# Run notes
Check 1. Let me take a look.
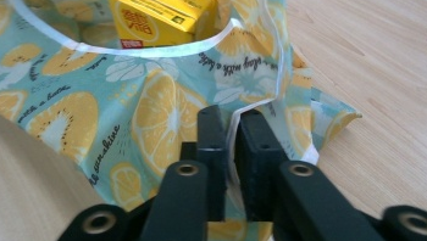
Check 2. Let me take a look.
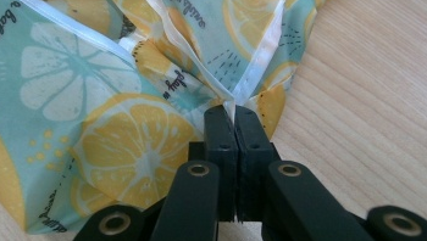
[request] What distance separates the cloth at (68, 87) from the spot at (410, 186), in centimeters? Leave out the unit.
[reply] 15.0
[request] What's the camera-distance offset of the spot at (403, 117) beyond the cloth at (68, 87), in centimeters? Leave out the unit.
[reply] 3.9
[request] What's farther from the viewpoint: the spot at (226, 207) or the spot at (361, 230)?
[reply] spot at (226, 207)
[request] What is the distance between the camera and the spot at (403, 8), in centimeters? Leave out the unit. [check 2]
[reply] 15.8
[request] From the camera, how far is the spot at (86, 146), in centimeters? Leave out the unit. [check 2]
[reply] 11.0
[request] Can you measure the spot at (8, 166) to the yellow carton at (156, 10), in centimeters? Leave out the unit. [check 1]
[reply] 17.9
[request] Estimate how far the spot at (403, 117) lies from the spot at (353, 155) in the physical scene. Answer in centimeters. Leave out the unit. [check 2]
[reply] 3.6
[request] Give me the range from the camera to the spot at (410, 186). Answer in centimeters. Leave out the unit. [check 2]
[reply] 12.2
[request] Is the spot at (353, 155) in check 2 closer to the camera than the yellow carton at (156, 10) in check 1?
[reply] yes
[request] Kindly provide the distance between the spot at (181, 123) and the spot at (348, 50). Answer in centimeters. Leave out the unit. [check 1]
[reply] 27.2
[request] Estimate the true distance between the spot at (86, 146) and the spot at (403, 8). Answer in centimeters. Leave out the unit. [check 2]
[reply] 19.0
